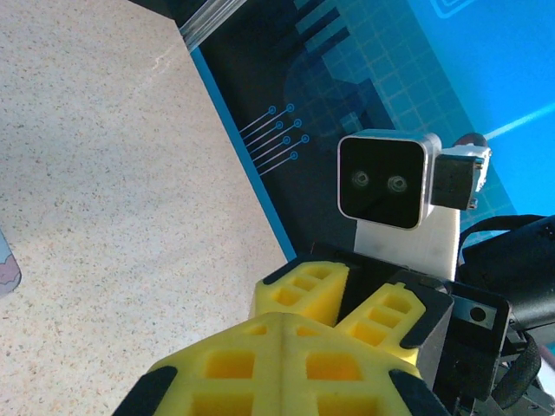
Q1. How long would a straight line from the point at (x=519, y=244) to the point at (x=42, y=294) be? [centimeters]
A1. About 39.5 centimeters

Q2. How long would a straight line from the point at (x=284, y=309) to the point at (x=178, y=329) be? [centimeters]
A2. About 35.2 centimeters

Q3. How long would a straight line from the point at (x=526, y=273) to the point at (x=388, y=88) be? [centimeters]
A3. About 50.5 centimeters

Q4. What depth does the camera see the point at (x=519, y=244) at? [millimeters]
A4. About 197 millimeters

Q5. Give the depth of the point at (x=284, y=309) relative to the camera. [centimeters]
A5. About 12.0 centimeters

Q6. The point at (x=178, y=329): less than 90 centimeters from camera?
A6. Yes

